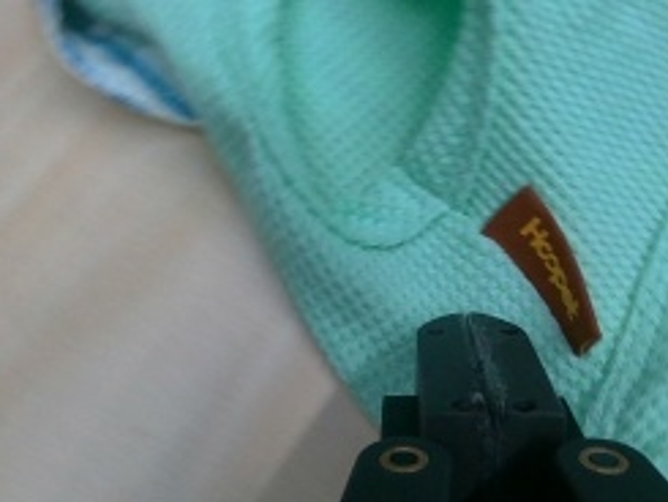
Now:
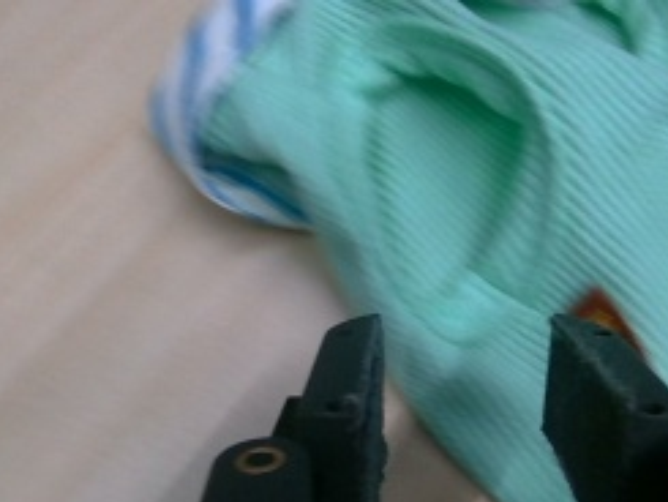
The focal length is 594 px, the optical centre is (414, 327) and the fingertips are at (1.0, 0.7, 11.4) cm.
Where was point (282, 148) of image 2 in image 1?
[160, 19]
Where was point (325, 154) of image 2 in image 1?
[216, 28]
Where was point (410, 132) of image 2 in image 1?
[332, 4]
